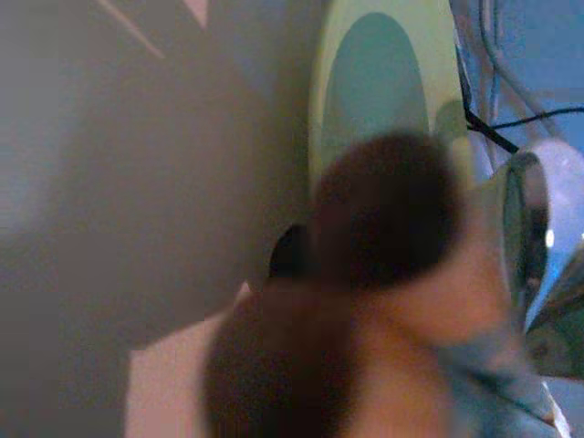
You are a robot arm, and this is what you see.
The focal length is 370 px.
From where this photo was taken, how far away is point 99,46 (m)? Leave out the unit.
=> 0.065
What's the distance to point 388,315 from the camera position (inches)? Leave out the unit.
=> 2.6
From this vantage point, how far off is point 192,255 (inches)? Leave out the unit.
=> 3.1
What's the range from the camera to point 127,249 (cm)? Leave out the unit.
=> 6.8
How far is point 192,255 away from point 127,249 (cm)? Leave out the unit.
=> 1.4
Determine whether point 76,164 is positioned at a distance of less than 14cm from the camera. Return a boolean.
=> True
